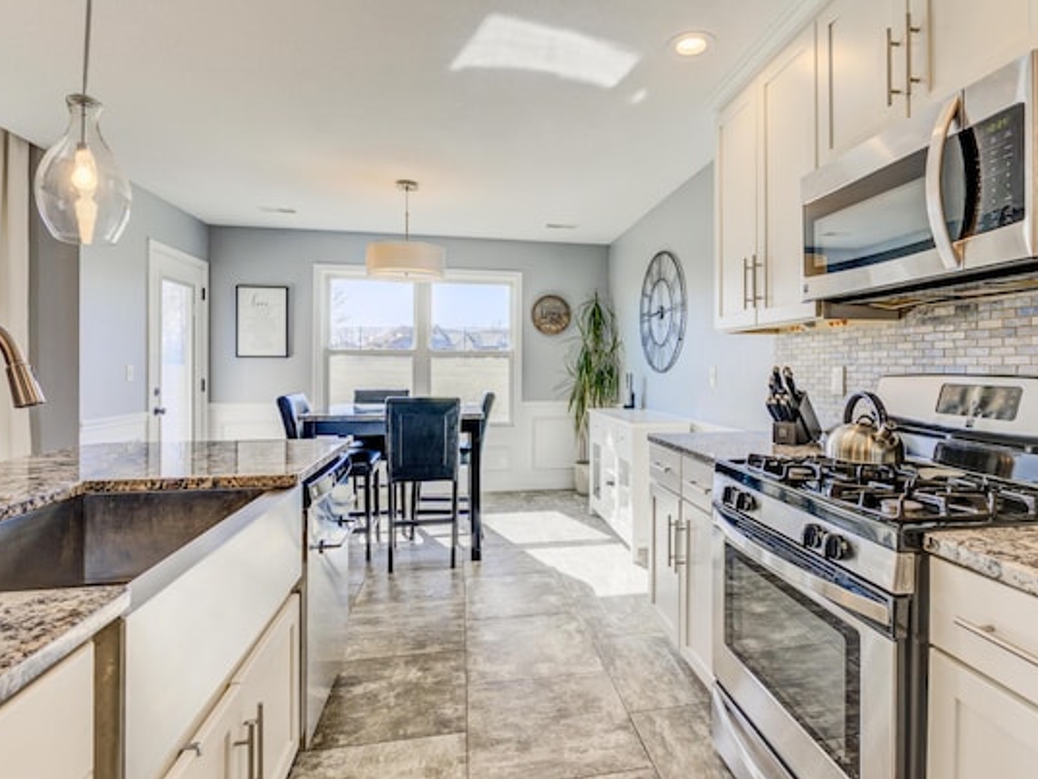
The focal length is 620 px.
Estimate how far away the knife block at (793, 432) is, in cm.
251.2
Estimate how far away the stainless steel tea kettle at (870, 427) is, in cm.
180.5
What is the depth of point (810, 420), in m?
2.572
